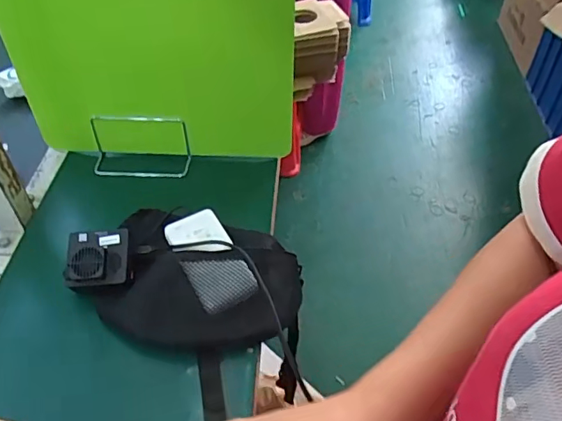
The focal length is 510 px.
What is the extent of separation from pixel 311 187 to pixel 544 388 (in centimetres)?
161.8

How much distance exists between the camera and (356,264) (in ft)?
5.053

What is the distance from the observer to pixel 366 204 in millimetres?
1736

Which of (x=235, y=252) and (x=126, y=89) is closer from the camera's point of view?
(x=235, y=252)

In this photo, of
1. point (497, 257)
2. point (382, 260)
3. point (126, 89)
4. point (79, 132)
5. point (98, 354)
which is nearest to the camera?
point (497, 257)

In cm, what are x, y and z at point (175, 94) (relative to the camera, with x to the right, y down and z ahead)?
(-14.9, -16.3, 70.9)

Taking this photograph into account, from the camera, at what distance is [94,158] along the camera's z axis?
0.843 meters

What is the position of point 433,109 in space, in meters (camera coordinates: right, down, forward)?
(0.631, -0.419, 2.131)

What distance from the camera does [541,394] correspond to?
8.32 inches

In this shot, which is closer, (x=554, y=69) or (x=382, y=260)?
(x=382, y=260)

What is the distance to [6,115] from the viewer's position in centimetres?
97.5

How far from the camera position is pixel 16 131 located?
0.989m

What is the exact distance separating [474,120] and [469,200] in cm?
46.9

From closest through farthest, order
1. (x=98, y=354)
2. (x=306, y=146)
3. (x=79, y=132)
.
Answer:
(x=98, y=354) < (x=79, y=132) < (x=306, y=146)

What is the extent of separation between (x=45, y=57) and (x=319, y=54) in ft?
1.475

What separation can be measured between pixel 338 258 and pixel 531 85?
1.217 meters

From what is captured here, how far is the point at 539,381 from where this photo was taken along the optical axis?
0.214 meters

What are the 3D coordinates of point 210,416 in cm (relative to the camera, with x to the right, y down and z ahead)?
(-7.5, 21.9, 53.7)

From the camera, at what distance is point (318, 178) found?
1861 mm

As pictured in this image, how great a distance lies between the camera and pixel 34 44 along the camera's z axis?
0.616 m

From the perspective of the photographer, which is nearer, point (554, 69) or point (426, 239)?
point (426, 239)

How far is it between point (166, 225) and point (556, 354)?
1.746 feet

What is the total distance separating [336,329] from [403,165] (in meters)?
0.723
